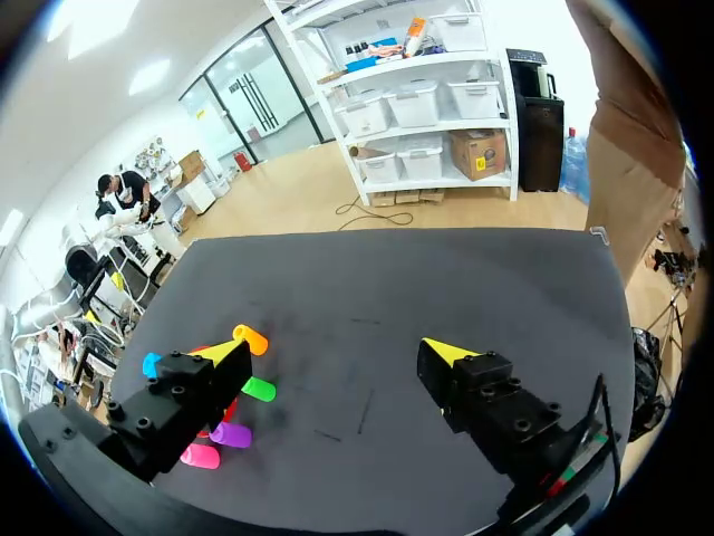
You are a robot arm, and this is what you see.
The picture puts the surface at (315, 123) at a depth of 3.36 metres.
As far as I can tell, the surface at (254, 104) is 3.29 metres from the camera.
The surface at (401, 399) sits 0.23 metres from the camera.
The estimated depth of the surface at (230, 190) from the camera is 3.74 metres.
In this photo, of the surface at (327, 99) and the surface at (362, 345), the one closer to the camera is the surface at (362, 345).
